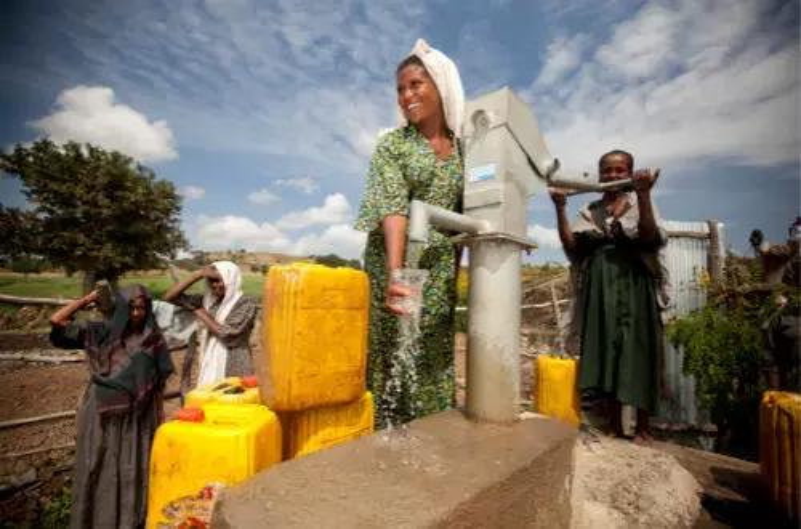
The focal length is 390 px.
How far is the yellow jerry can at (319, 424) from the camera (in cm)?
146.5
